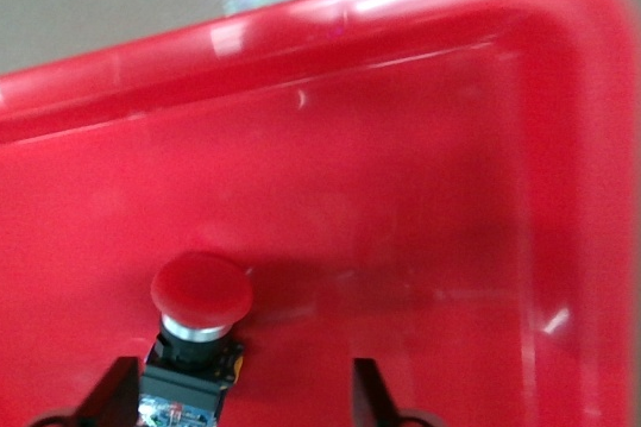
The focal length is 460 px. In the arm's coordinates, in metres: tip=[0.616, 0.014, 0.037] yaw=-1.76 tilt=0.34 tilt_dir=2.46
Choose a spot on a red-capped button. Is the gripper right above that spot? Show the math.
Red-capped button: pixel (194, 345)
Spot straight below the gripper: (264, 314)
Offset right in the picture ≈ -0.020 m
Offset up in the picture ≈ 0.007 m (measured parallel to the ground, though from here the point appears below the landing spot)
Picture right, in the arm's axes = (cos(yaw), sin(yaw)) = (cos(-1.76), sin(-1.76)) = (-0.188, -0.982)
Picture up, in the arm's axes = (-sin(yaw), cos(yaw)) = (0.982, -0.188)
Move = offset right × picture right + offset up × picture up = -0.020 × (-0.188, -0.982) + 0.007 × (0.982, -0.188) = (0.011, 0.018) m
New position = tip + move = (0.616, 0.014) + (0.011, 0.018) = (0.627, 0.032) m
Distance to move = √(0.011² + 0.018²) = 0.021 m
Lined up (within 0.02 m)? 0.021 ≥ 0.02, so no
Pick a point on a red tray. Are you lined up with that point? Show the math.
Red tray: pixel (448, 208)
Spot straight below the gripper: (264, 314)
Offset right in the picture ≈ 0.070 m
Offset up in the picture ≈ 0.052 m
Picture right, in the arm's axes = (cos(yaw), sin(yaw)) = (cos(-1.76), sin(-1.76)) = (-0.188, -0.982)
Picture up, in the arm's axes = (-sin(yaw), cos(yaw)) = (0.982, -0.188)
Move = offset right × picture right + offset up × picture up = 0.070 × (-0.188, -0.982) + 0.052 × (0.982, -0.188) = (0.038, -0.079) m
New position = tip + move = (0.616, 0.014) + (0.038, -0.079) = (0.654, -0.065) m
Distance to move = √(0.038² + (-0.079)²) = 0.088 m
Lined up (within 0.02 m)? 0.088 ≥ 0.02, so no
